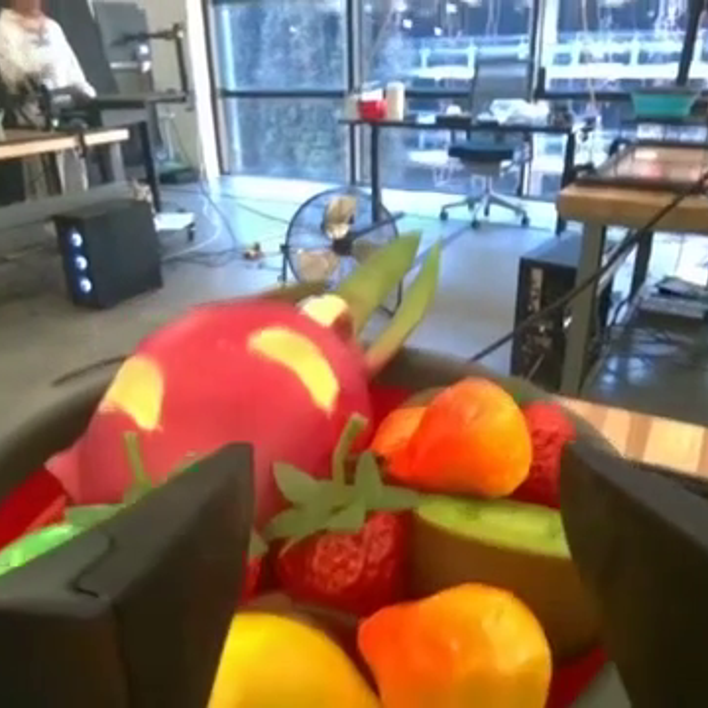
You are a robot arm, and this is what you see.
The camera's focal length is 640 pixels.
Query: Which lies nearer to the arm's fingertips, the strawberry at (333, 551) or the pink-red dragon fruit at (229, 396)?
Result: Of the strawberry at (333, 551) and the pink-red dragon fruit at (229, 396), the fingers are closer to the strawberry.
